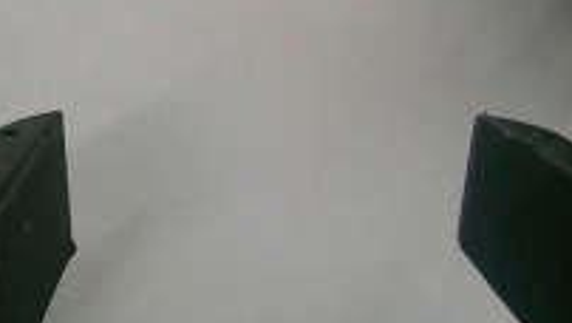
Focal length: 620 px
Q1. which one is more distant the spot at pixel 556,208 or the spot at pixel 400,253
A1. the spot at pixel 400,253

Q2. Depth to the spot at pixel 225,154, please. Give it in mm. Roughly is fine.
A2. around 178 mm

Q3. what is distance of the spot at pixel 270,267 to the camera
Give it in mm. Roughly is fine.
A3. around 170 mm

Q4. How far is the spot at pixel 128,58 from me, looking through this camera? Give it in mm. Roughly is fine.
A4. around 175 mm

